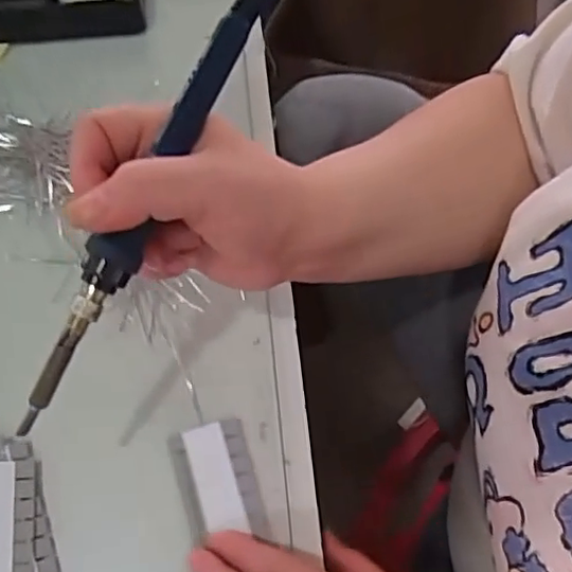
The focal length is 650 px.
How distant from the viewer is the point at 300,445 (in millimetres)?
349

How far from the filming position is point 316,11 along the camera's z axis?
3.792ft

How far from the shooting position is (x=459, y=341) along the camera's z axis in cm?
47.8

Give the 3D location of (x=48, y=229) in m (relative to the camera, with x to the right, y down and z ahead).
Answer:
(-0.146, -0.031, 0.404)

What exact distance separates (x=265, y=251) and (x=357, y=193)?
60 mm

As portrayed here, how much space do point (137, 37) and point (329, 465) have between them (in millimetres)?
768

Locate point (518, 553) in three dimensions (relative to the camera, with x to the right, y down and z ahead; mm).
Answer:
(104, 121, 277)

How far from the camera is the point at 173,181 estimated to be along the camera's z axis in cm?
25.4

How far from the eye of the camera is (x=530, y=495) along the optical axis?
0.278 m

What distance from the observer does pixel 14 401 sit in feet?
1.160

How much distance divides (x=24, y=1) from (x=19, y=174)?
0.405 ft

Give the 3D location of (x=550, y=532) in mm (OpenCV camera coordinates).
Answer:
(112, 105, 263)

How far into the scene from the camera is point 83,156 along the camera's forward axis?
27.0 cm

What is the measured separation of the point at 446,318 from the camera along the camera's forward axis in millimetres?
471

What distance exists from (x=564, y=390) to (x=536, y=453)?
3.5 cm

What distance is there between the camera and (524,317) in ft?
0.981
